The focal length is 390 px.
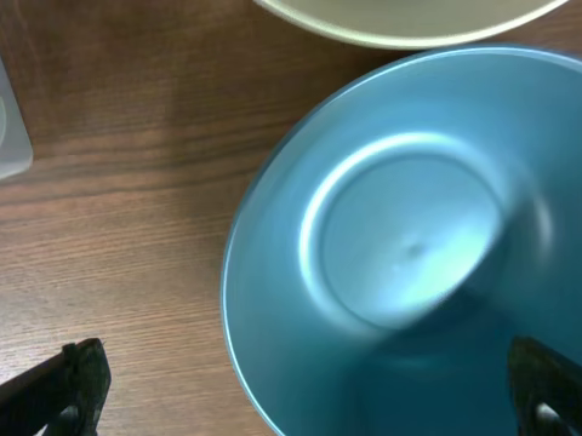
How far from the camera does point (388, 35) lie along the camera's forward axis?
0.12 metres

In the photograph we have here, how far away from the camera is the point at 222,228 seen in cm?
19.8

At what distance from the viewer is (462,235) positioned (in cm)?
19.5

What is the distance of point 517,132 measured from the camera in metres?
0.17

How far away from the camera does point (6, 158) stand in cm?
18.9

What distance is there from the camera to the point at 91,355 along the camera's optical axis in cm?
8.9

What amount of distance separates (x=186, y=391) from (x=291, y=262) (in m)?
0.10

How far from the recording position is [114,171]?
192mm

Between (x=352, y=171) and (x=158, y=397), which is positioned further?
(x=158, y=397)

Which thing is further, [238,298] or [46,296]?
[46,296]

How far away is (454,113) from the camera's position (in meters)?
0.17

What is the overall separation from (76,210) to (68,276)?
0.04 meters

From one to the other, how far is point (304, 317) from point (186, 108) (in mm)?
115

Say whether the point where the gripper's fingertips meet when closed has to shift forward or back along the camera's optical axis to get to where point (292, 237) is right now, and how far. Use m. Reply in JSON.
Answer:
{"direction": "forward", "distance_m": 0.091}

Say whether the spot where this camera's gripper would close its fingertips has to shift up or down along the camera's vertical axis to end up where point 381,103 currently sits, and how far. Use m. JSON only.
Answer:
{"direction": "up", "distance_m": 0.079}

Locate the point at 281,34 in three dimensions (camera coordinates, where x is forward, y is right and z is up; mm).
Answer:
(176, -4, 82)

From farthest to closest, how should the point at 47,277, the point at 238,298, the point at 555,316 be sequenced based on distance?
the point at 47,277 > the point at 555,316 > the point at 238,298

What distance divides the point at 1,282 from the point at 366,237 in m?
0.19

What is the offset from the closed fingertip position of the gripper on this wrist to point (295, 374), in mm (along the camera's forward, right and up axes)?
(75, 1, -33)

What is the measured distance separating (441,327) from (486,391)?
36 millimetres

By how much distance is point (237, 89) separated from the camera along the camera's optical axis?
18.2cm

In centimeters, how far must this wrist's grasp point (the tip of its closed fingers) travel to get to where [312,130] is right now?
7.6

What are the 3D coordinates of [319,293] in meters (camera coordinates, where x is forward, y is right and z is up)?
(0.202, 0.015, -0.039)

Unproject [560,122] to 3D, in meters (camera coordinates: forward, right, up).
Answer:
(0.150, 0.105, 0.037)

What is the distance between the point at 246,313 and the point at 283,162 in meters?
0.06

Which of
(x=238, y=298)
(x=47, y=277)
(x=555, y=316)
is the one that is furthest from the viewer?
(x=47, y=277)

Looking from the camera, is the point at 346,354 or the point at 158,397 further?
the point at 158,397
